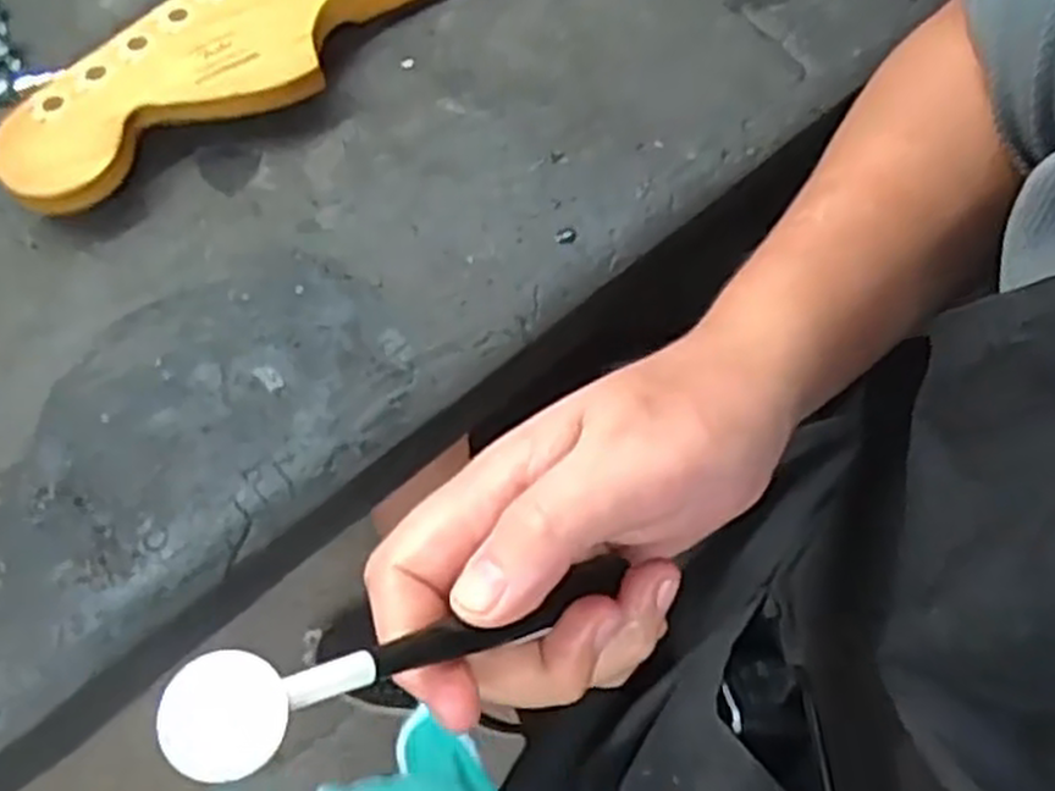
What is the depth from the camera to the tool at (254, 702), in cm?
24.4
